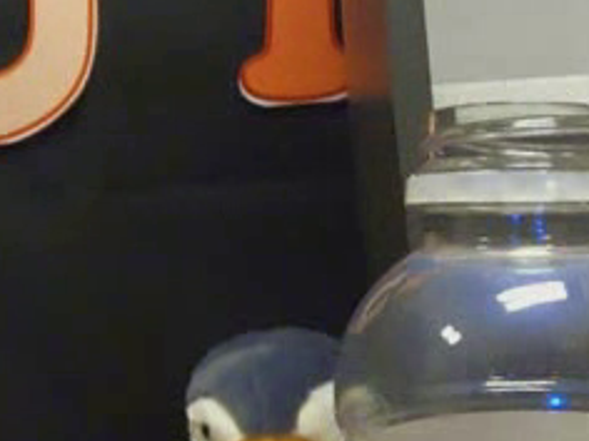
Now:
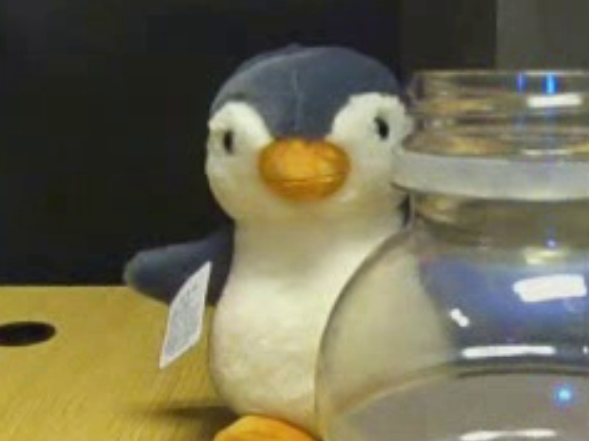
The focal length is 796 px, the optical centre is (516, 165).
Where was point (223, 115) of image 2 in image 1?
[197, 409]
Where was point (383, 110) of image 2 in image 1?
[342, 392]
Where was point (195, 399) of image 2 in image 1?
out of view
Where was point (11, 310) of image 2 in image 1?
out of view
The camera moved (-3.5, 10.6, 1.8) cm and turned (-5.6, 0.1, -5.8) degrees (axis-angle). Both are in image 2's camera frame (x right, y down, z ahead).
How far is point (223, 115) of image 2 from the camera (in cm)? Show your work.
Match in image 1: (197, 409)
Lens distortion: too large to triangulate
Depth by eye ≈ 33.9 cm
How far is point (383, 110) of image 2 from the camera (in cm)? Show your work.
Match in image 1: (342, 392)
Lens distortion: too large to triangulate
Depth by eye ≈ 35.2 cm
